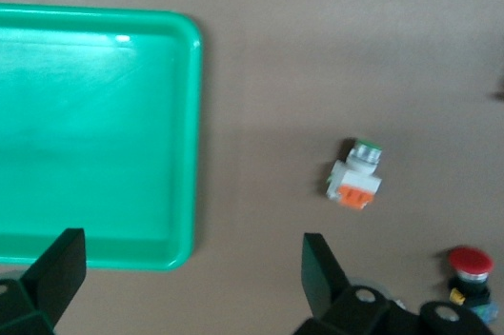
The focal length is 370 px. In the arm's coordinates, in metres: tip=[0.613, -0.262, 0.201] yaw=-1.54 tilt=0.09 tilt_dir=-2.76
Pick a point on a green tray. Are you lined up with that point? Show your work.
Green tray: pixel (54, 114)
Going straight down, the gripper lands at: (200, 141)
Error right in the picture ≈ -0.140 m
Error up in the picture ≈ 0.030 m
Picture right, in the arm's axes = (cos(yaw), sin(yaw)) = (cos(-1.54), sin(-1.54)) = (0.031, -1.000)
Picture up, in the arm's axes = (-sin(yaw), cos(yaw)) = (1.000, 0.031)
Move = error right · picture right + error up · picture up = -0.140 · (0.031, -1.000) + 0.030 · (1.000, 0.031) = (0.026, 0.141) m
Target = tip + move = (0.613, -0.262) + (0.026, 0.141) = (0.639, -0.121) m
Distance to move = √(0.026² + 0.141²) = 0.143 m
Lined up (within 0.02 m)? 0.143 ≥ 0.02, so no
